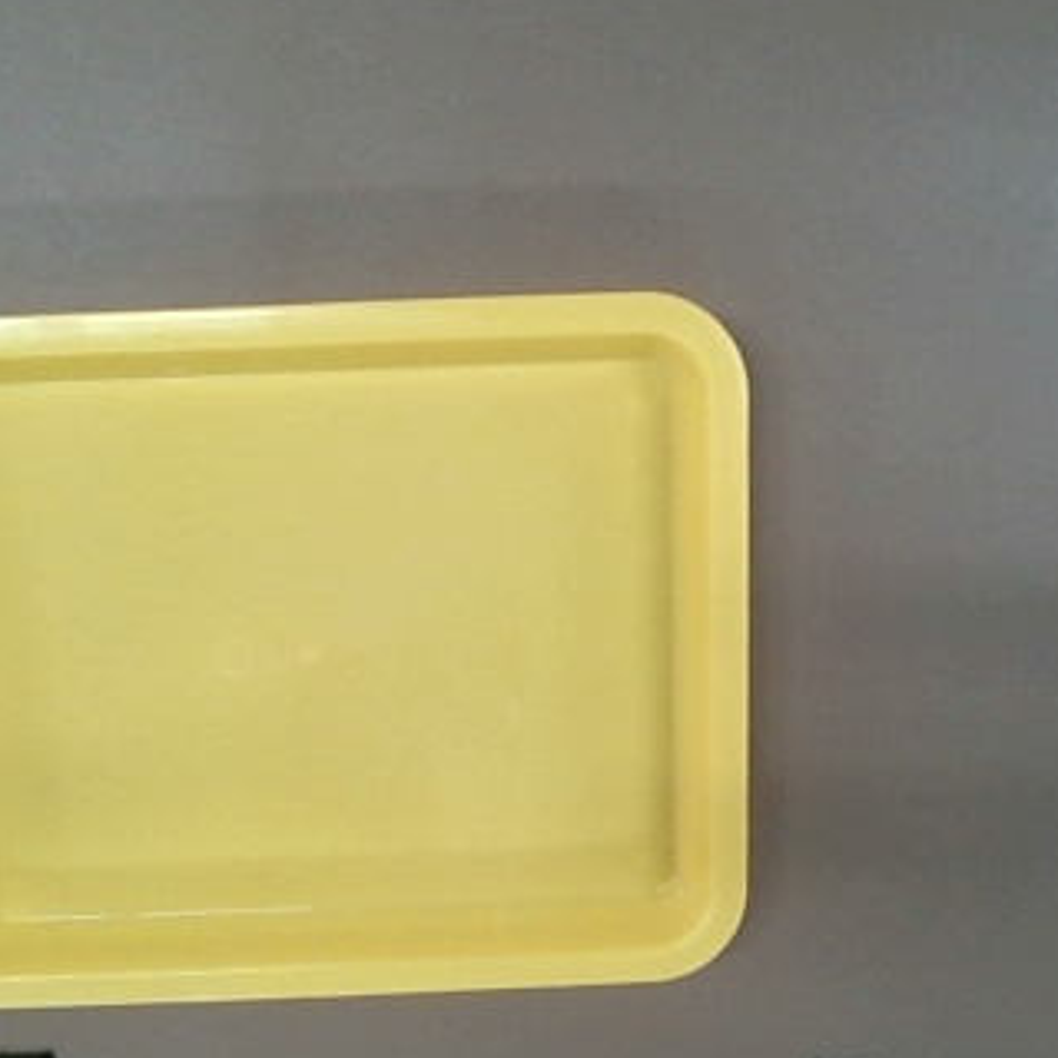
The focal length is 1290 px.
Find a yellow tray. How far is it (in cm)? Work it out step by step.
Location: (296, 960)
Edges: (275, 306), (304, 995)
Apparent span = sqrt((304 - 275)^2 + (995 - 306)^2) = 690 px
Actual span: about 26.7 cm
Distance from the camera = focal length * actual span / apparent span = 1290 * 26.7 / 690 = 49.9 cm
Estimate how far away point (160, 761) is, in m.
0.51
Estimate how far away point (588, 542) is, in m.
0.50
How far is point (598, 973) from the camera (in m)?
0.52
